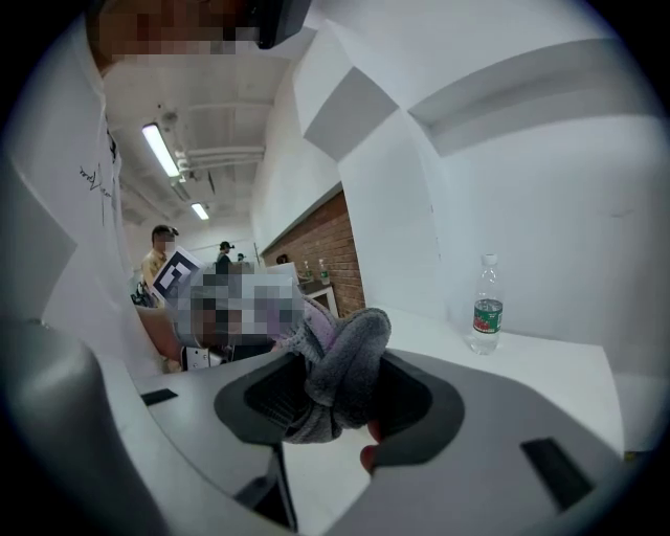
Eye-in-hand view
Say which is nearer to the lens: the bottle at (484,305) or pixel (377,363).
That's pixel (377,363).

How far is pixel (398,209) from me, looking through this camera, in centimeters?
49.5 centimeters from the camera.

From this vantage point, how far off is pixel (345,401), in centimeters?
It's 8.0 centimeters away.

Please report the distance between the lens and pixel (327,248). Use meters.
That's 1.330 meters.

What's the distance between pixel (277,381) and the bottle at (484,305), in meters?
roughly 0.380 meters

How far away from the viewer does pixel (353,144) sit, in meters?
Roughly 0.557 meters.

